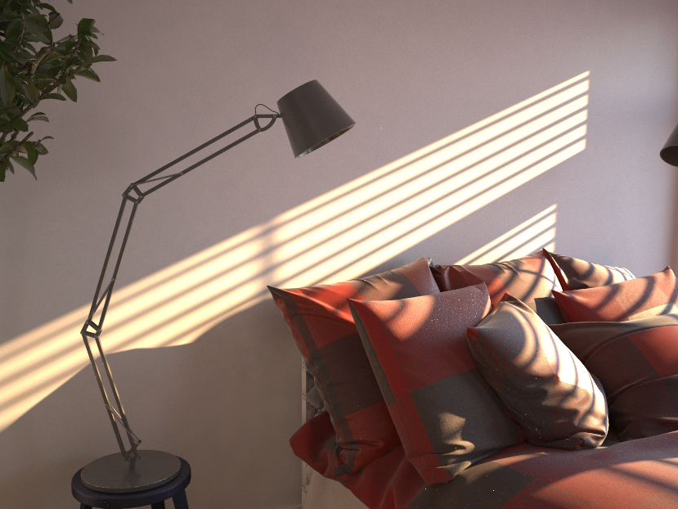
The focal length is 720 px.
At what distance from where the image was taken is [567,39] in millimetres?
3408

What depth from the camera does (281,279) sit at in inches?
105

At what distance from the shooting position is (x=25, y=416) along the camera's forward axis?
2.21 metres

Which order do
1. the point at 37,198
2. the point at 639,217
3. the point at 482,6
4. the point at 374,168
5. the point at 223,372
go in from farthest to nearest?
1. the point at 639,217
2. the point at 482,6
3. the point at 374,168
4. the point at 223,372
5. the point at 37,198

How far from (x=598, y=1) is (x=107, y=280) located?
2658 millimetres

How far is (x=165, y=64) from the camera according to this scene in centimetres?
235

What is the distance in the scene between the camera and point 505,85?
3.21 meters

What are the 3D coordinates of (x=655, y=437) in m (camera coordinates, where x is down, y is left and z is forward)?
(0.58, -1.00, 2.24)

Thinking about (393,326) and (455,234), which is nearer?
(393,326)

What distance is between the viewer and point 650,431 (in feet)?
7.70

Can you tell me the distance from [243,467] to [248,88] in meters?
1.36

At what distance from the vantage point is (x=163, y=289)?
7.93 ft

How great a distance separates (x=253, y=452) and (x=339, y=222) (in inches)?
36.1

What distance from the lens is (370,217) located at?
9.40 feet

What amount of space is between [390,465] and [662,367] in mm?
1011

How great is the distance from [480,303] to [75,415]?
1.42 metres

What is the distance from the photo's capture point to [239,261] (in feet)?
8.41

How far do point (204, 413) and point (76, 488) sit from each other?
0.59 meters

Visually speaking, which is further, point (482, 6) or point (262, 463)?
point (482, 6)

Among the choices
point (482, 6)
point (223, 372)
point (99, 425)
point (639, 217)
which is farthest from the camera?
point (639, 217)

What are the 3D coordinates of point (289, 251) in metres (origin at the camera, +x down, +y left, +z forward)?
(-0.01, 0.18, 2.67)

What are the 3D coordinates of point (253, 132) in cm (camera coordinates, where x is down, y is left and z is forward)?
(-33, 23, 200)

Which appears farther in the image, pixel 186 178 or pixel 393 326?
pixel 186 178
